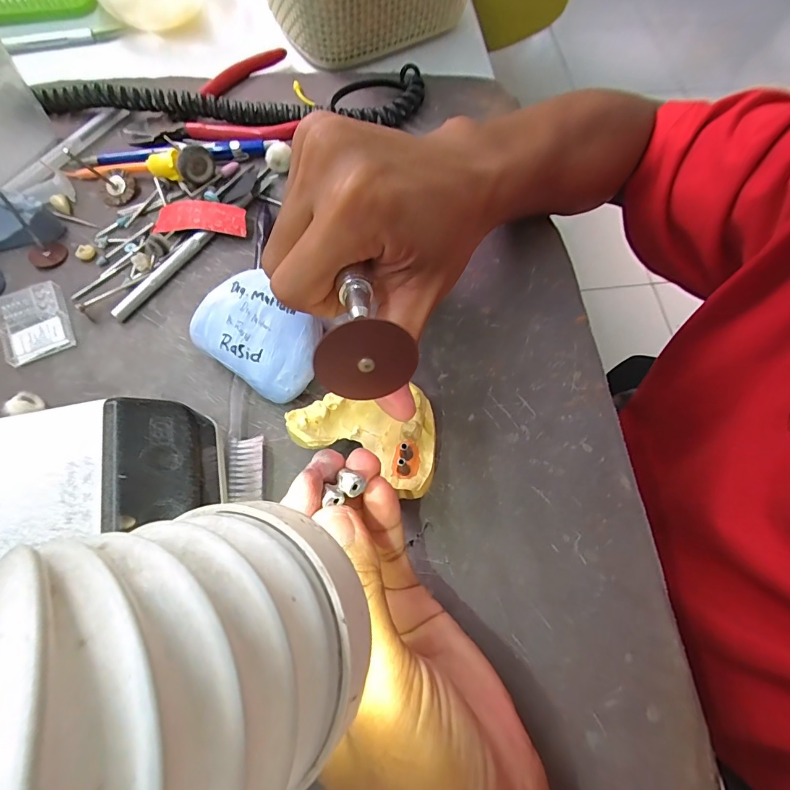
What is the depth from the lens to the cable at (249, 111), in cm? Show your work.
Opposite edges: (49, 114), (424, 94)
Real span parallel to the image plane ≈ 27.6 cm
Span in the image = √((424 - 49)² + (114 - 94)²) = 376 px
Focal length ≈ 420 px
Depth = focal length × real span / span in the image = 420 × 27.6 / 376 = 30.8 cm
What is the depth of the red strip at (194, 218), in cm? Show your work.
Opposite edges: (158, 215), (245, 220)
Real span parallel to the image plane ≈ 5.6 cm
Span in the image = √((245 - 158)² + (220 - 215)²) = 87 px
Depth = focal length × real span / span in the image = 420 × 5.6 / 87 = 27.0 cm
